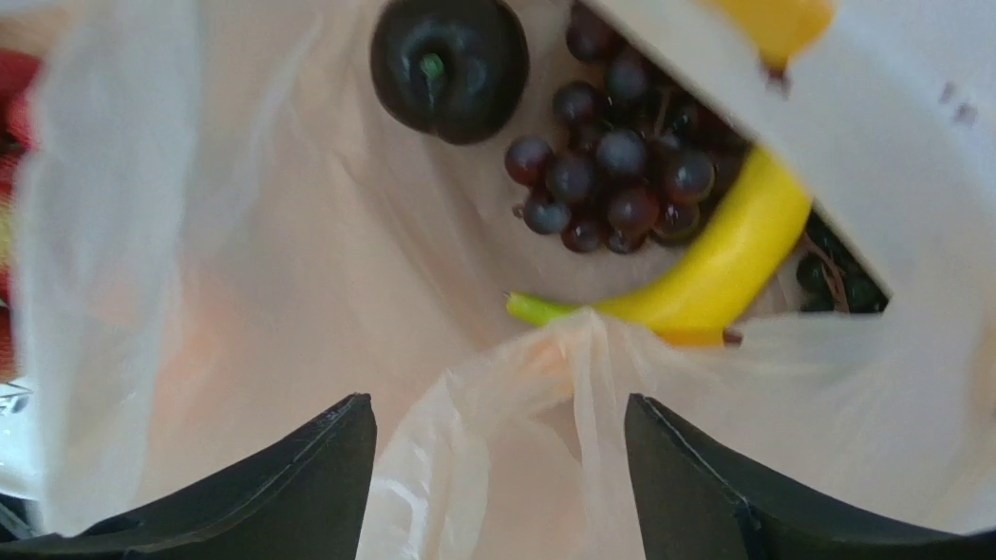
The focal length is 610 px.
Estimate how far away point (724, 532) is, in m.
0.08
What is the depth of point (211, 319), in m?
0.30
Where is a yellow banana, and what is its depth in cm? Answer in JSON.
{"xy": [728, 250], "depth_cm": 25.0}
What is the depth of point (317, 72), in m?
0.28
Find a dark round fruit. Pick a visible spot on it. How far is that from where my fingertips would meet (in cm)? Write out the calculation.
Where the fingertips would meet: pixel (497, 410), depth: about 14.9 cm
Dark round fruit: pixel (450, 65), depth: about 22.9 cm
Forward = object depth - fingertip depth = 22.9 - 14.9 = 8.0 cm
Right of the fingertips: about -1.8 cm
Down from the fingertips: about -12.0 cm
Total distance = sqrt(forward^2 + right^2 + down^2) = sqrt(8.0^2 + (-1.8)^2 + (-12.0)^2) = 14.5 cm
